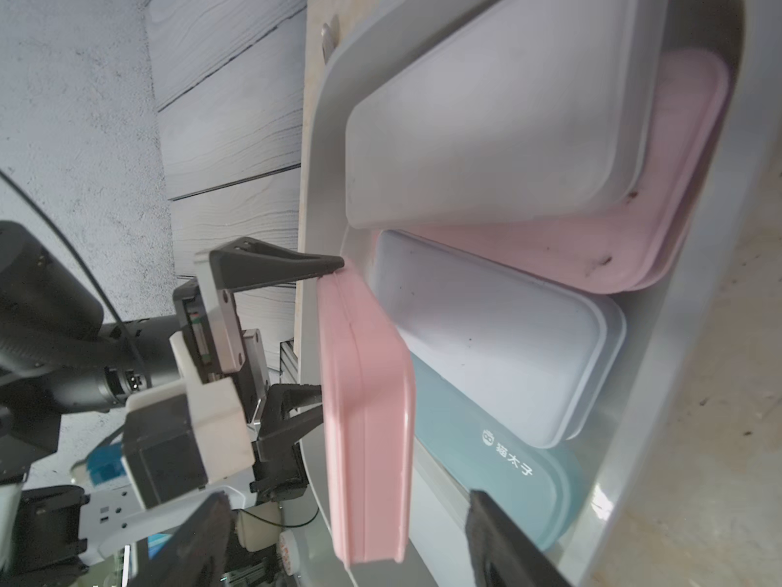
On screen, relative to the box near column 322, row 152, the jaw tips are lower.
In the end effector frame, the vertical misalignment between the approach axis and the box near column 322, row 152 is 7.2 cm up.
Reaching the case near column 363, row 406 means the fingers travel 0.4 cm right, 1.0 cm up and 2.4 cm forward.
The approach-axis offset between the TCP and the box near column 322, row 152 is 30.4 cm.
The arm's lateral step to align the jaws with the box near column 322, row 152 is 3.1 cm left.
